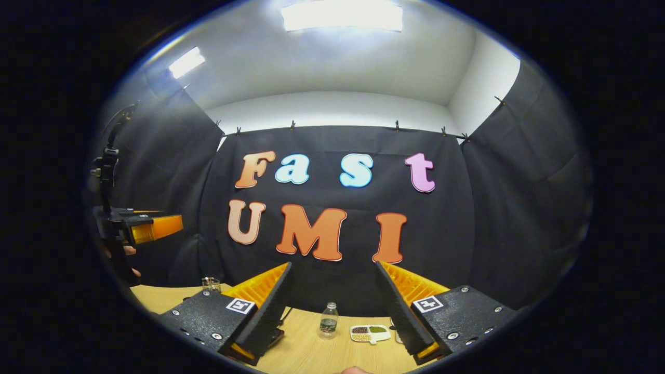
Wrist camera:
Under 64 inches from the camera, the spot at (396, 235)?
yes
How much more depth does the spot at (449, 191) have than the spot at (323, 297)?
I'd say 5.3 inches.
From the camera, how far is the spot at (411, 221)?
I'd say 30.3 inches.
